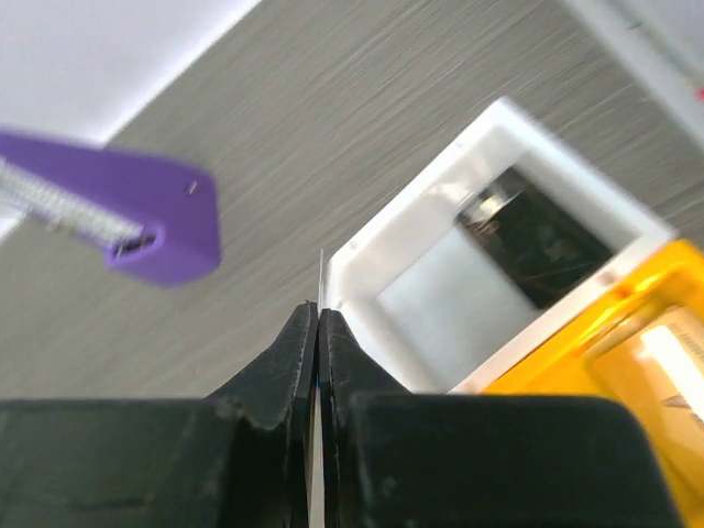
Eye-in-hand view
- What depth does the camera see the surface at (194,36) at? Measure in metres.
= 0.53
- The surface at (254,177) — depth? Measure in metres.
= 0.46
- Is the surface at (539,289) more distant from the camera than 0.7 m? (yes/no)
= no
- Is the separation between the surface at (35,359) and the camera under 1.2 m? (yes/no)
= yes
